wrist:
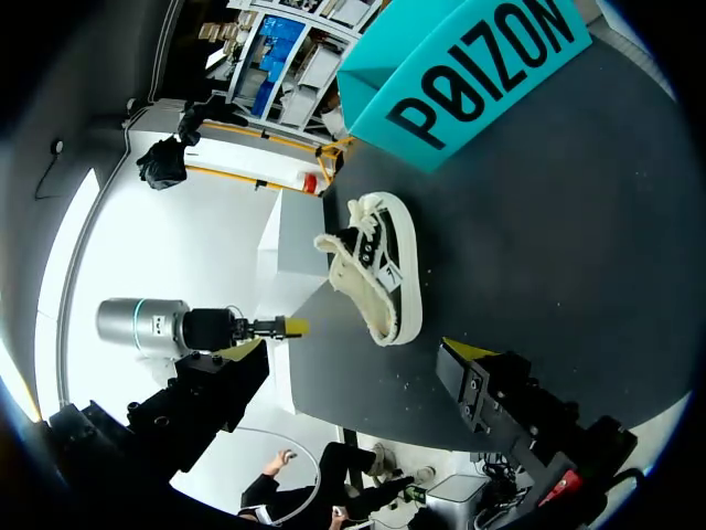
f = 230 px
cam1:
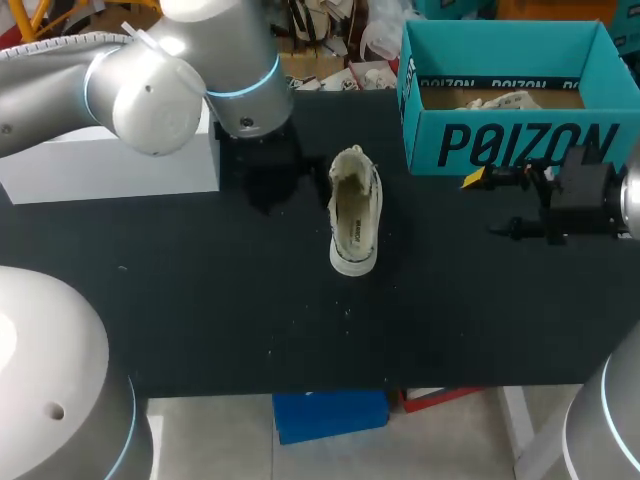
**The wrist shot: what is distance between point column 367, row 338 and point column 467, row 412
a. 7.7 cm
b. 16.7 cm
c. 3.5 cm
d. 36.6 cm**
d

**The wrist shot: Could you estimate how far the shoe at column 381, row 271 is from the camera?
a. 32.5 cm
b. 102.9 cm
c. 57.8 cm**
a

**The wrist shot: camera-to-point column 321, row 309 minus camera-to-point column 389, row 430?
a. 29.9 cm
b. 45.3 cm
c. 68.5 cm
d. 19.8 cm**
a

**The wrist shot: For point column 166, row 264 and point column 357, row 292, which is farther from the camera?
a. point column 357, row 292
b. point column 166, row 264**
b

